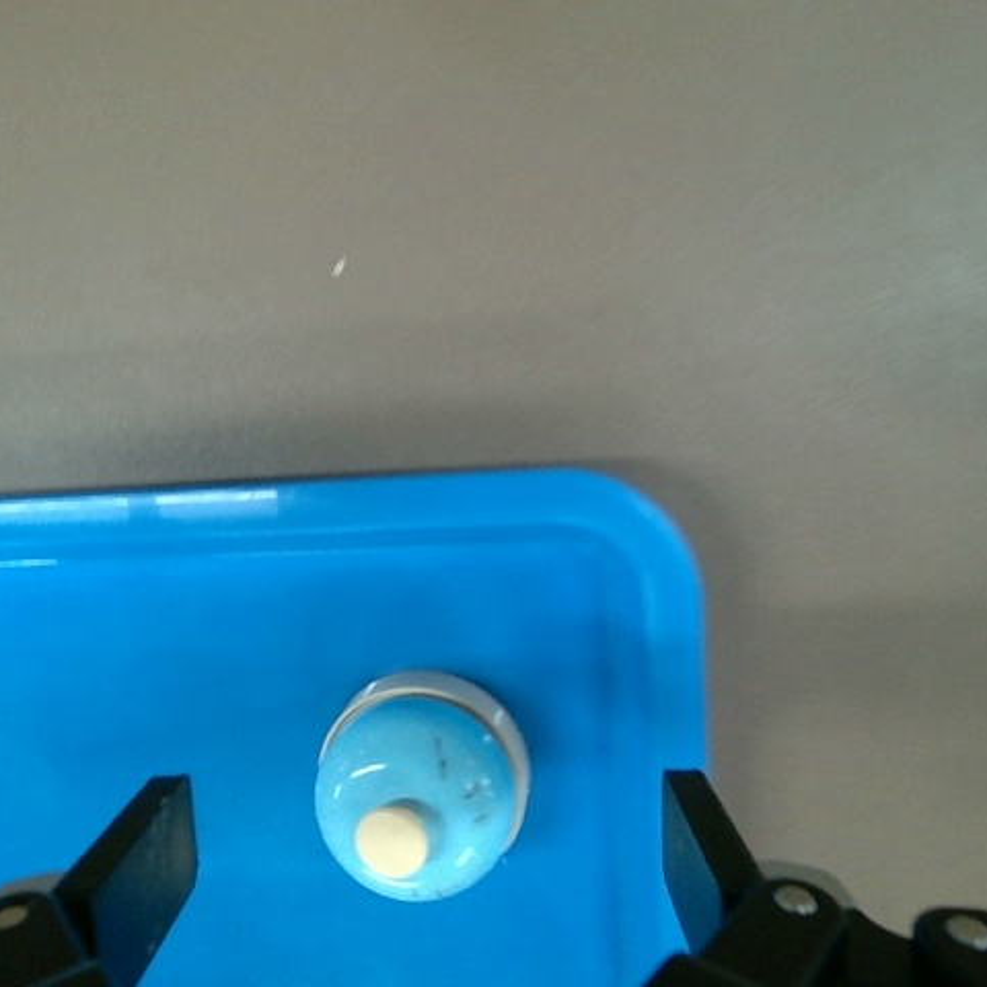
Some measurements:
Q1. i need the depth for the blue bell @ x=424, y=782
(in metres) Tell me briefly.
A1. The z-distance from the camera to the blue bell @ x=424, y=782 is 0.21 m.

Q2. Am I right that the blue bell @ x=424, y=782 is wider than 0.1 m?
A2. No.

